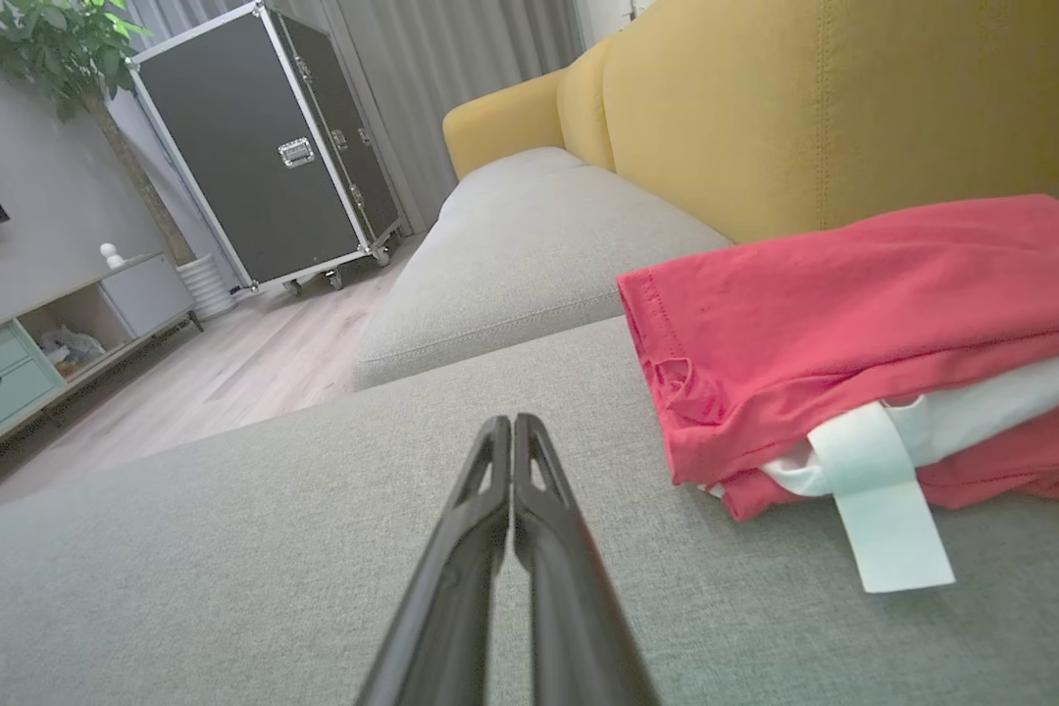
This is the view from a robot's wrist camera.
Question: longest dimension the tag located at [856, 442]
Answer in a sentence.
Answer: It's 59 millimetres long.

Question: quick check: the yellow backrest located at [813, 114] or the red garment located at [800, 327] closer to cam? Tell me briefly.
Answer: Looks like the red garment.

